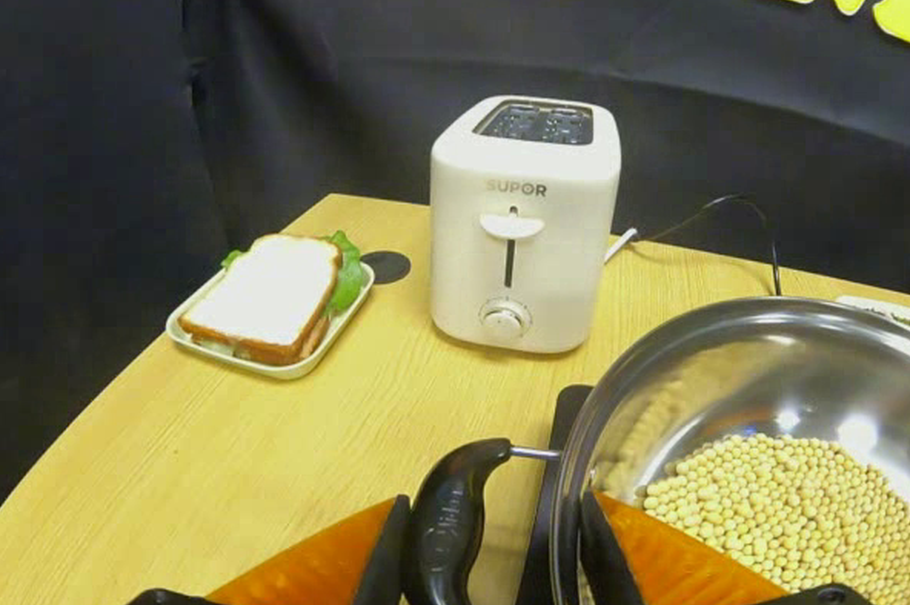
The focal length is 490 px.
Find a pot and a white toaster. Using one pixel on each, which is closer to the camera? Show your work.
Pot: pixel (760, 364), depth ≈ 23.7 cm
White toaster: pixel (528, 154), depth ≈ 28.1 cm
Comparison: 23.7 < 28.1
Closer to the camera: pot
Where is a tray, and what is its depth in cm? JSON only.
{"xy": [335, 323], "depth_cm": 34.6}
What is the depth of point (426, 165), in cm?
59.1
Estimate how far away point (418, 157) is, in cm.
58.8
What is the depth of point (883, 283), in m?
0.571
